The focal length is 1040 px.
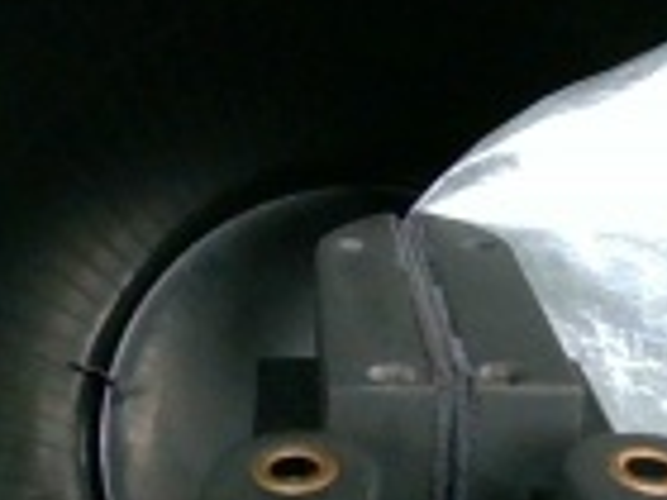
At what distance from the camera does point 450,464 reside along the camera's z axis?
0.269 ft

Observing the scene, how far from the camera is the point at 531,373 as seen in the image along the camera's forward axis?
8.1 centimetres

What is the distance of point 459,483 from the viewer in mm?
81

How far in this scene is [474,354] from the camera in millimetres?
84
